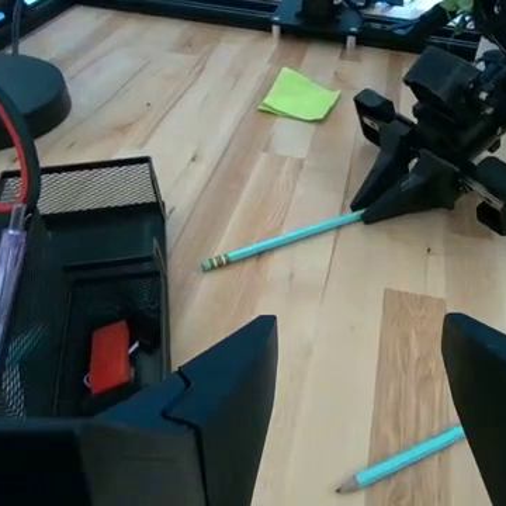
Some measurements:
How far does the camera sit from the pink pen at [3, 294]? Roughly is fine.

approximately 19 centimetres

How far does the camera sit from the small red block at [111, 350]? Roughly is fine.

approximately 27 centimetres

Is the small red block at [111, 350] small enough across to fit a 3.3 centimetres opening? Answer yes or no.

yes

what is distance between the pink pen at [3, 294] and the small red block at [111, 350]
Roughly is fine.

approximately 8 centimetres

